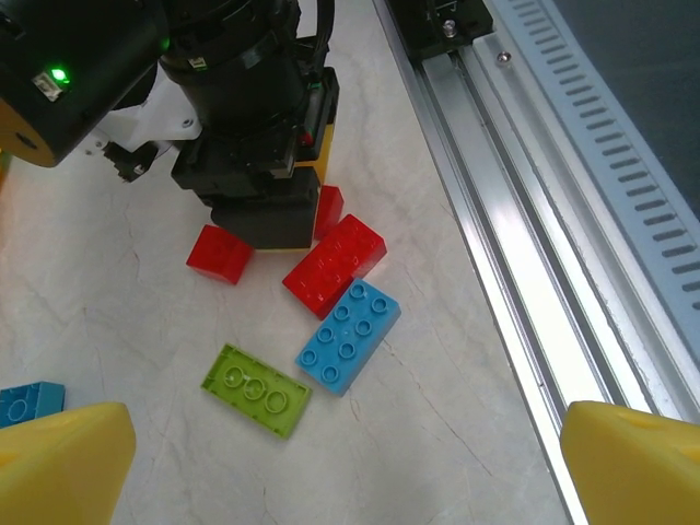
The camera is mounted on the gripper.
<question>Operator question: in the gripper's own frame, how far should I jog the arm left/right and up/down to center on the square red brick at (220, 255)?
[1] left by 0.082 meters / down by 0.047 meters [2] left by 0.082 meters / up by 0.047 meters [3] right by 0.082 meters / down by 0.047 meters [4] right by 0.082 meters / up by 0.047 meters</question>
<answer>[1]</answer>
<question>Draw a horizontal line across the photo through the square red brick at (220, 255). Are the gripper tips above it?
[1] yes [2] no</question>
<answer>[2]</answer>
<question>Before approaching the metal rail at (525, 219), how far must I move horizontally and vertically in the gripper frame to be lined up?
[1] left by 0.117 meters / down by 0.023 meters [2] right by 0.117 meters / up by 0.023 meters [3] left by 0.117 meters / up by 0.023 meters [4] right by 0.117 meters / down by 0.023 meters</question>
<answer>[4]</answer>
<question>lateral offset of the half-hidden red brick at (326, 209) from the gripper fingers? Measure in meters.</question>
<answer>Left by 0.012 meters.</answer>
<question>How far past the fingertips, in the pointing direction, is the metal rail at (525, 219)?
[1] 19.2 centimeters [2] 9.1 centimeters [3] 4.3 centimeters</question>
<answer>[1]</answer>
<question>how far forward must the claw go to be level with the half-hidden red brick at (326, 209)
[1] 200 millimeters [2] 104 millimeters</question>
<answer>[1]</answer>
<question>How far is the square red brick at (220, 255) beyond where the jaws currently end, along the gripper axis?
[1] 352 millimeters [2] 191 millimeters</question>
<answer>[2]</answer>
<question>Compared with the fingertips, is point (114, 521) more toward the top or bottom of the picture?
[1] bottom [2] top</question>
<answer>[1]</answer>
